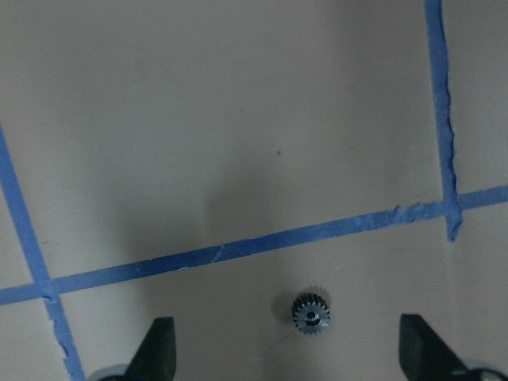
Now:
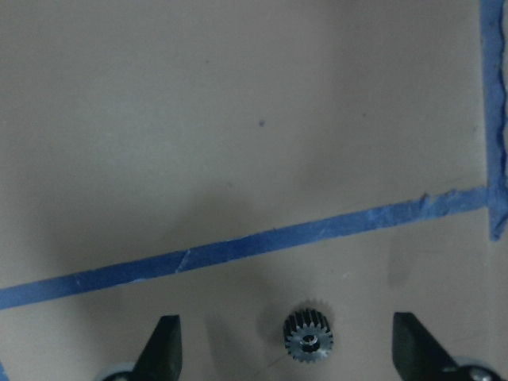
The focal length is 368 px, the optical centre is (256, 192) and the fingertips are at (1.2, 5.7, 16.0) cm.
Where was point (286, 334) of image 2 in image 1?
[294, 311]
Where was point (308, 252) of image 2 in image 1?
[311, 249]
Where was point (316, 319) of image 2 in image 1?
[317, 300]
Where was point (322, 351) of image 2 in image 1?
[322, 324]
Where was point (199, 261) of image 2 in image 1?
[229, 254]
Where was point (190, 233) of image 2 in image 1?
[224, 233]
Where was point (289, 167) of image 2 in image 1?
[297, 185]
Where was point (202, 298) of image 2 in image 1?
[230, 283]
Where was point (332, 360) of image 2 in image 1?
[329, 335]
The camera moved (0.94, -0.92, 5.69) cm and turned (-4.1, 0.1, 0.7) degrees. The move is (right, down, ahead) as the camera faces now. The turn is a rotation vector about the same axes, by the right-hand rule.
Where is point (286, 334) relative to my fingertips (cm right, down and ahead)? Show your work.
Same point in image 1: (294, 311)
Lens distortion: small
Corrected for the turn = (294, 311) rotated by (4.1, -0.1, -0.7) degrees = (294, 282)
Shift in y = 282 - 334 = -52 px
Pixels from centre = 282 - 192 = 90 px
Depth = (focal length * move down - pixels from centre * move ahead) / shift = (368 * (-0.92) - 90 * 5.69) / (-52) = (-338.56 - 512.1) / (-52) = -850.66 / (-52) = 16.4 cm
Right of the camera = (x - centre x) * depth / focal length = (286 - 256) * 16.4 / 368 = 1.3 cm
Down from the camera = (y - centre y) * depth / focal length = (334 - 192) * 16.4 / 368 = 6.3 cm
Offset = (right, down, depth) - fingertips = (1.3, 6.3, 16.4) - (1.2, 5.7, 16.0) = (0.1, 0.6, 0.4) cm
Is that point where the fingertips would close? yes
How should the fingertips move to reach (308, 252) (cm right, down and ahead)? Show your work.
Same point in image 1: (311, 249)
Lens distortion: small
Corrected for the turn = (311, 249) rotated by (4.1, -0.1, -0.7) degrees = (310, 222)
Shift in y = 222 - 252 = -30 px
Pixels from centre = 222 - 192 = 30 px
Depth = (focal length * move down - pixels from centre * move ahead) / shift = (368 * (-0.92) - 30 * 5.69) / (-30) = (-338.56 - 170.7) / (-30) = -509.26 / (-30) = 17.0 cm
Right of the camera = (x - centre x) * depth / focal length = (308 - 256) * 17.0 / 368 = 2.4 cm
Down from the camera = (y - centre y) * depth / focal length = (252 - 192) * 17.0 / 368 = 2.8 cm
Offset = (right, down, depth) - fingertips = (2.4, 2.8, 17.0) - (1.2, 5.7, 16.0) = (1.2, -2.9, 1.0) cm
Is that point where the fingertips would close? no
